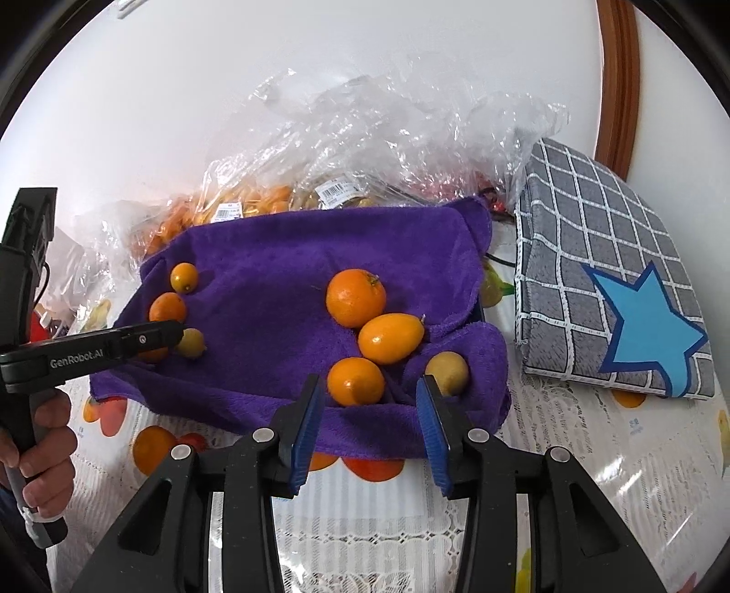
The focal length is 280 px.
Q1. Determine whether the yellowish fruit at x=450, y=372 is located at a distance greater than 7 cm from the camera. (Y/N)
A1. Y

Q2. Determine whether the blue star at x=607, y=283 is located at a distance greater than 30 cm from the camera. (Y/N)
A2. N

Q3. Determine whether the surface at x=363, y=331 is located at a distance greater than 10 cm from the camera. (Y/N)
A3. Y

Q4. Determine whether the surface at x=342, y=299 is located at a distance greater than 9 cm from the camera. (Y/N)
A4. Y

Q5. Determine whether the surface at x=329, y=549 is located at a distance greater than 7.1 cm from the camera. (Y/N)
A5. Y

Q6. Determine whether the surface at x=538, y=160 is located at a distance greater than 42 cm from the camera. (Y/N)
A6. N

